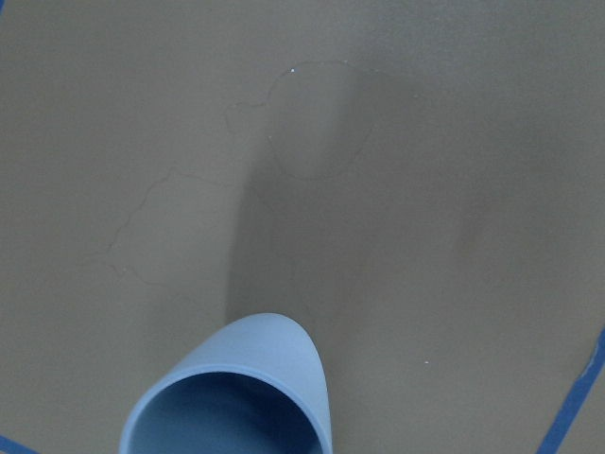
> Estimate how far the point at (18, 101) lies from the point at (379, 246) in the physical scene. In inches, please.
I get 9.2 in.
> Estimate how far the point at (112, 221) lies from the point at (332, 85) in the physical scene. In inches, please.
I get 6.1 in.
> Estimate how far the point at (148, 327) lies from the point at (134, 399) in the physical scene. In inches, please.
I get 1.9 in.
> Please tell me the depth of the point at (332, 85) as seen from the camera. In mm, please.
The point at (332, 85) sits about 247 mm away.
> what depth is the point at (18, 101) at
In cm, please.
26.4 cm, roughly.
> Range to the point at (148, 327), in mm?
Approximately 271 mm.
